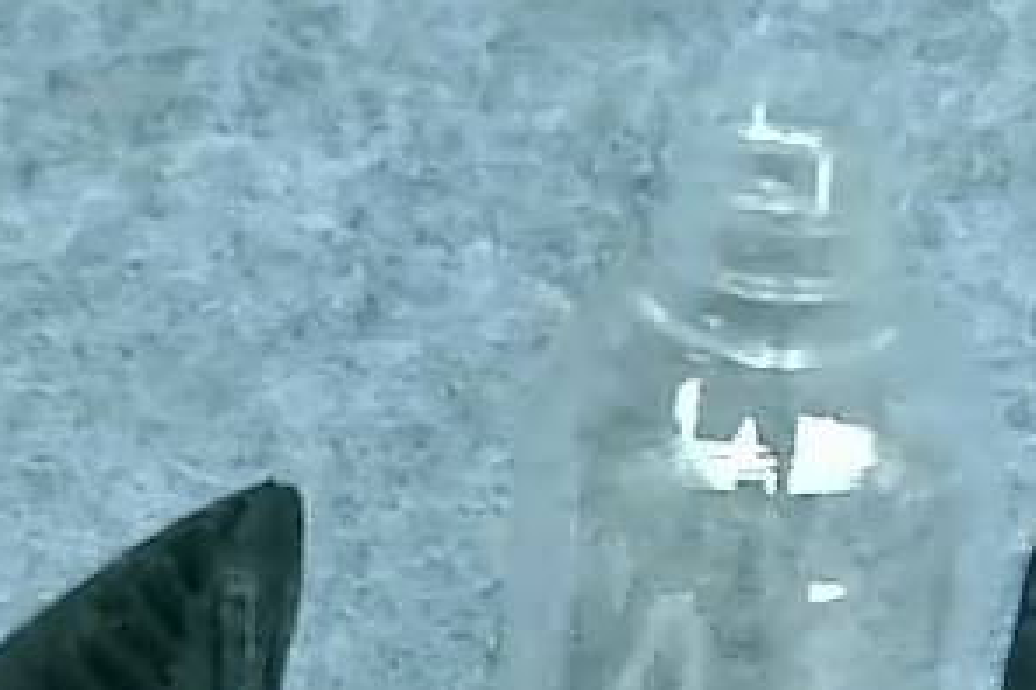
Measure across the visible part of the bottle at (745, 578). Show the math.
True size ≈ 4.4 cm
Endpoints: (509, 565), (956, 590)
Apparent size = sqrt((956 - 509)^2 + (590 - 565)^2) = 448 px
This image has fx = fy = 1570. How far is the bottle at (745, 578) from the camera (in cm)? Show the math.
Depth = focal length * true size / apparent size = 1570 * 4.4 / 448 = 15.4 cm
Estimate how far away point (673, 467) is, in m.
0.153
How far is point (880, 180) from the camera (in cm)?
14.7
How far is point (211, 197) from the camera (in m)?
0.150
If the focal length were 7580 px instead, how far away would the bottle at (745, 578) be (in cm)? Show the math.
Depth = focal length * true size / apparent size = 7580 * 4.4 / 448 = 74.4 cm
